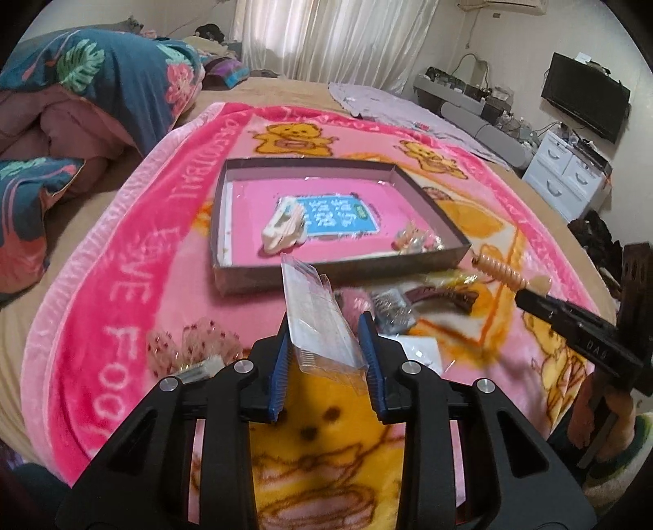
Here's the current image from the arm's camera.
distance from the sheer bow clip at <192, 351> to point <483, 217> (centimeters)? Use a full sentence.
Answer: A string stretched from the sheer bow clip at <192, 351> to point <483, 217> would measure 53.5 cm.
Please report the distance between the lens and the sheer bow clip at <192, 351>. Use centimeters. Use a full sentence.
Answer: Relative to the camera, the sheer bow clip at <192, 351> sits at a depth of 14.8 cm.
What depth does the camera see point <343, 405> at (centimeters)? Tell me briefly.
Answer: The range from the camera to point <343, 405> is 16.9 cm.
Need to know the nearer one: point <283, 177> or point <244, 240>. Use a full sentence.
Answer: Of point <283, 177> and point <244, 240>, nearest the camera position is point <244, 240>.
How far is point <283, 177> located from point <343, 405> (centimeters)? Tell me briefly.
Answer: As the crow flies, point <283, 177> to point <343, 405> is 34.0 cm.
